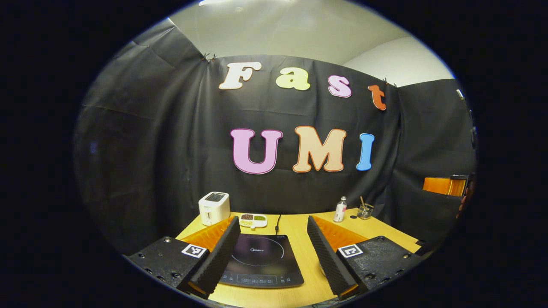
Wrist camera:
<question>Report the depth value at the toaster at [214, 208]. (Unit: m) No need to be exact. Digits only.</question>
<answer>0.56</answer>
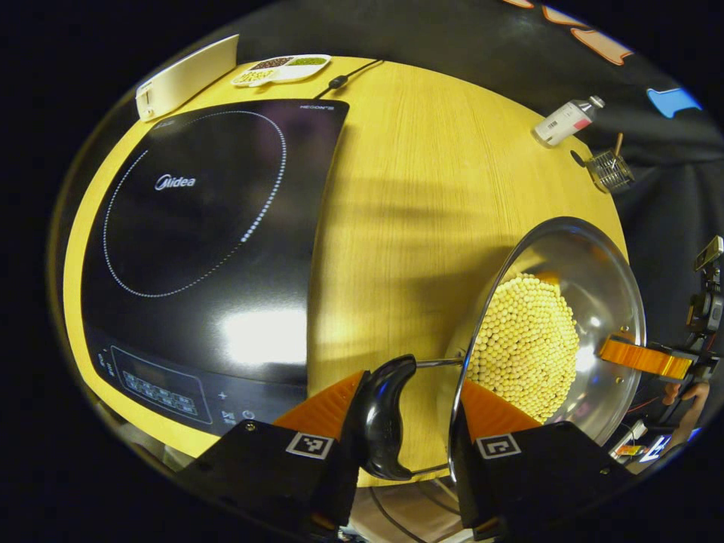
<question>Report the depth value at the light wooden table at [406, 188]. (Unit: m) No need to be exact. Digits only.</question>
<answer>0.24</answer>
